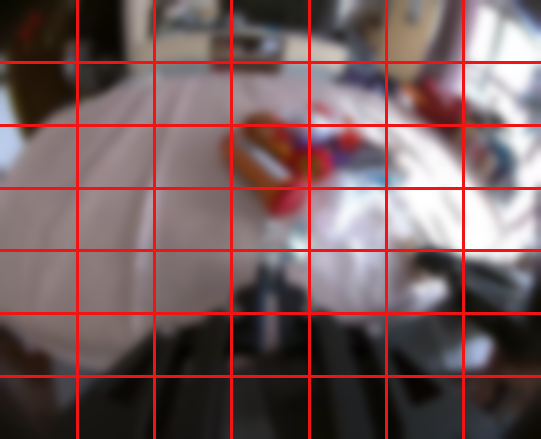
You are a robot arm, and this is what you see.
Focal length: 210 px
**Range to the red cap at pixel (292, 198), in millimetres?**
158 millimeters

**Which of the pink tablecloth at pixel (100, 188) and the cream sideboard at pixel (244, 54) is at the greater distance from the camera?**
the cream sideboard

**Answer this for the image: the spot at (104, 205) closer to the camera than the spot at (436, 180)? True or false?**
true

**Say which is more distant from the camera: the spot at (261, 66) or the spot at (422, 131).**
the spot at (261, 66)

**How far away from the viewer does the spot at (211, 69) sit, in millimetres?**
1190 millimeters

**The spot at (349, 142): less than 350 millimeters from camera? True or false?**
true

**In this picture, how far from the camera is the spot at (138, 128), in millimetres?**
227 millimeters

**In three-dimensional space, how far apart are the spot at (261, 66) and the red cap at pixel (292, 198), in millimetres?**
1578 millimeters

